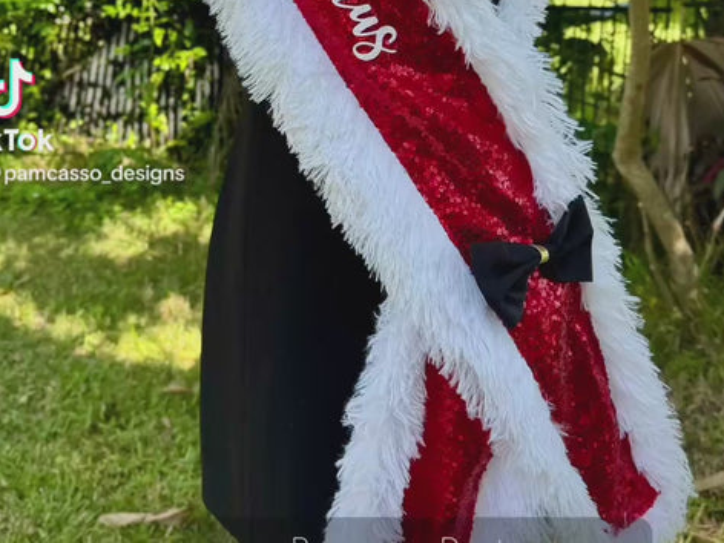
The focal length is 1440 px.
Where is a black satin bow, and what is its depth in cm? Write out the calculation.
Location: (528, 258)
Opposite edges: (482, 292), (592, 227)
Span in the image = √((592 - 482)² + (292 - 227)²) = 128 px
Real span ≈ 10.5 cm
Depth = focal length × real span / span in the image = 1440 × 10.5 / 128 = 118.1 cm
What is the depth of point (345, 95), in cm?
118.6
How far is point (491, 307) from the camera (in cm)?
118.0
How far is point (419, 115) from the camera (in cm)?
119.0
